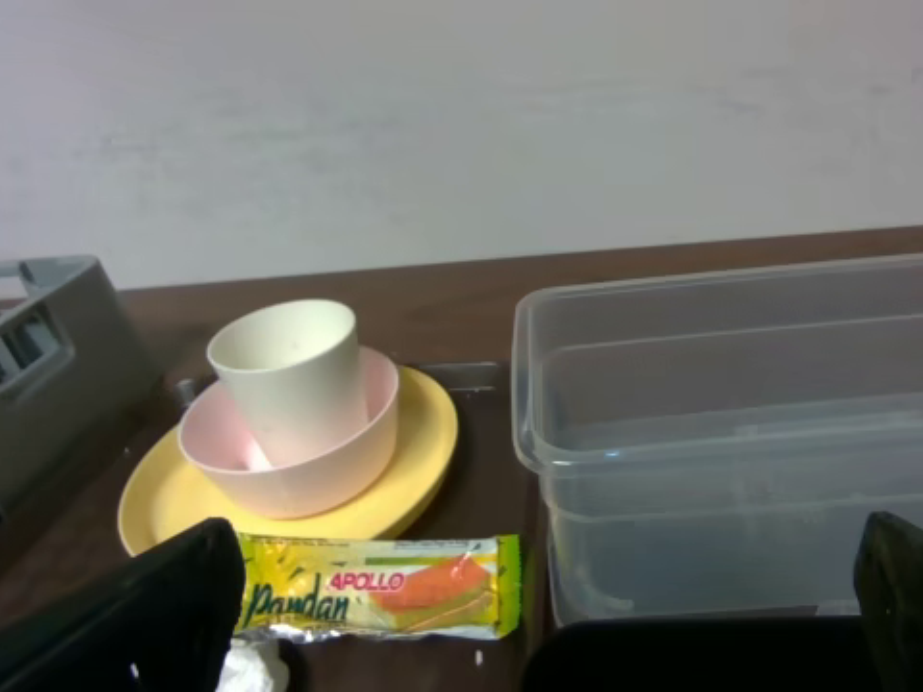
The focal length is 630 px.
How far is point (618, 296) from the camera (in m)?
0.311
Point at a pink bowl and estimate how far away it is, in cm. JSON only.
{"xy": [293, 491], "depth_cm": 31.3}
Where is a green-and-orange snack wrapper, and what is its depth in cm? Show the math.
Position in the image: (391, 589)
Opposite edges: (378, 635), (379, 541)
Size in the image = sqrt((379 - 378)^2 + (635 - 541)^2) = 94 px
Real size ≈ 4.1 cm
Distance = focal length * real size / size in the image = 630 * 4.1 / 94 = 27.5 cm
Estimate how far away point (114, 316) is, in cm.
44.2
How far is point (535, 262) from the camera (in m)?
0.604
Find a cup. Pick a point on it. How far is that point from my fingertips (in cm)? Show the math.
Where the fingertips would meet: pixel (535, 572), depth ≈ 9.5 cm
Cup: pixel (304, 395), depth ≈ 30.7 cm
Ahead = object depth - fingertip depth = 30.7 - 9.5 = 21.2 cm
Right of the fingertips ≈ -11.4 cm
Down from the fingertips ≈ -0.9 cm
Total distance = sqrt(ahead^2 + right^2 + down^2) = sqrt(21.2^2 + (-11.4)^2 + (-0.9)^2) = 24.1 cm
